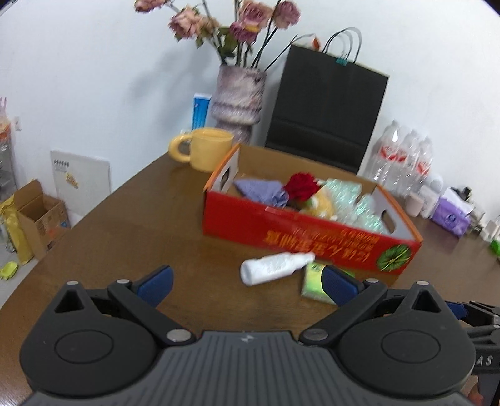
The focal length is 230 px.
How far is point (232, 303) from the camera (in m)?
0.235
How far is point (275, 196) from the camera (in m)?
0.360
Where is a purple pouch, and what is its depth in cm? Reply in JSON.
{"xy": [262, 190], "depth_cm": 41.2}
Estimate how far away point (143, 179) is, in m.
0.422
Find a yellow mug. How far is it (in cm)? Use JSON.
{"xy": [207, 151], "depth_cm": 47.7}
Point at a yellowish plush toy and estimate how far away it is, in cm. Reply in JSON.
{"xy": [322, 203], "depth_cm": 36.5}
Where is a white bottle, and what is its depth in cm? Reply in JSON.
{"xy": [275, 268], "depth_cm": 25.7}
